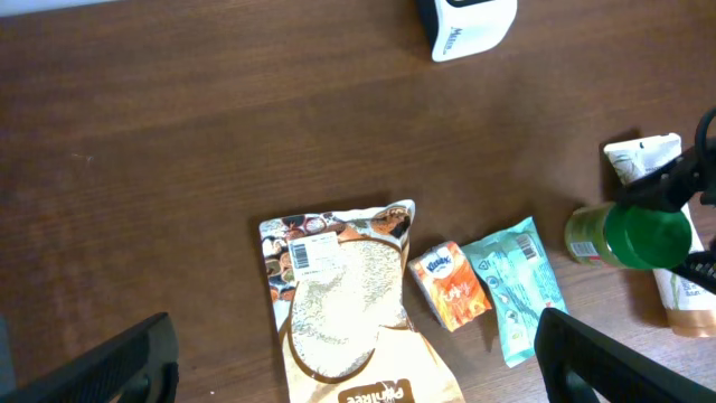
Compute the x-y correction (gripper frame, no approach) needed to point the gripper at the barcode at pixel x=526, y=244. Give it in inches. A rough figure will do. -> The in-plane displacement from the gripper axis to the barcode at pixel x=526, y=244 amounts to 7 inches to the right and 5 inches down.
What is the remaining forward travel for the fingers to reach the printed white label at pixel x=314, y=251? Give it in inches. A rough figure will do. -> Something like 9 inches.
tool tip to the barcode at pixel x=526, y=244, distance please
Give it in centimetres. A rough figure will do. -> roughly 31 centimetres
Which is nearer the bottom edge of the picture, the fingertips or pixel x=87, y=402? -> Pixel x=87, y=402 is closer to the bottom edge than the fingertips.
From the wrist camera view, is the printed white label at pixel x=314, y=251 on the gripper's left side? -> yes
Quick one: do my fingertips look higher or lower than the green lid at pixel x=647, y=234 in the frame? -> In the frame, the fingertips appear lower than the green lid at pixel x=647, y=234.
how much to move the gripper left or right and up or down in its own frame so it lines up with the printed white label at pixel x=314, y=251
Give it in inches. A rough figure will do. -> You'd move 2 inches to the left and 5 inches down.
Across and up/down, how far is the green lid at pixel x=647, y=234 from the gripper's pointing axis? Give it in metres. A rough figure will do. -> The alignment correction needed for the green lid at pixel x=647, y=234 in the gripper's own frame is 0.25 metres to the right and 0.09 metres down.
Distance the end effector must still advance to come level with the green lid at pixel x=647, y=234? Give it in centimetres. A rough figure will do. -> Roughly 20 centimetres.
